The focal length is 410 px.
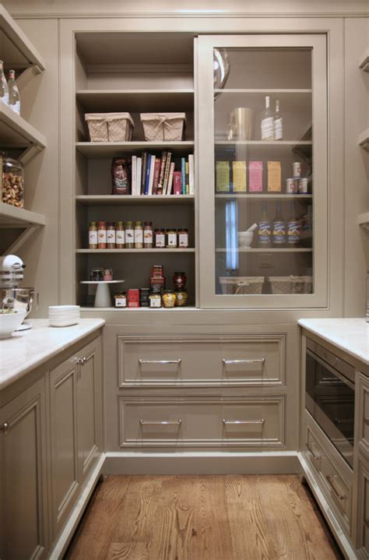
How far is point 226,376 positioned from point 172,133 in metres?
1.47

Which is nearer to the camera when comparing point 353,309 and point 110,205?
point 353,309

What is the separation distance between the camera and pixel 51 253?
2.32m

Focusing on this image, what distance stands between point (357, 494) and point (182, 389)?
1.08 m

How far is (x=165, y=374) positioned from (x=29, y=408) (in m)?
1.09

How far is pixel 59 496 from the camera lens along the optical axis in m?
1.54

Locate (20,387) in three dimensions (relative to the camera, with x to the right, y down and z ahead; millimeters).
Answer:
(-495, 324, 1226)

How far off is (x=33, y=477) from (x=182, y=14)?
94.3 inches

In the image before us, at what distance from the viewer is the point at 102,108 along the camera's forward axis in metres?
2.66

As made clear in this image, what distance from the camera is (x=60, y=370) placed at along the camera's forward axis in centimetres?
158

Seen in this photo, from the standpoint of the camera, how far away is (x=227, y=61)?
2.33 metres

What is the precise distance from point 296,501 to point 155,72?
268 centimetres

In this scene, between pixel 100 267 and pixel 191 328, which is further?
pixel 100 267

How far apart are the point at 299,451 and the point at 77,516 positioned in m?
1.24

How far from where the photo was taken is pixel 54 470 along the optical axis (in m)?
1.48

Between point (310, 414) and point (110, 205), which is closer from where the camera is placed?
point (310, 414)

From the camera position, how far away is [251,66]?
2348mm

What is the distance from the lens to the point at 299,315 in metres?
2.30

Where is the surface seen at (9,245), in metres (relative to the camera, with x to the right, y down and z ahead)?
(-1.01, -0.20, 2.34)

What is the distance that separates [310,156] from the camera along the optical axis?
2.33 m

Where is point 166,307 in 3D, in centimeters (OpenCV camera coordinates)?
(-10, 16, 238)
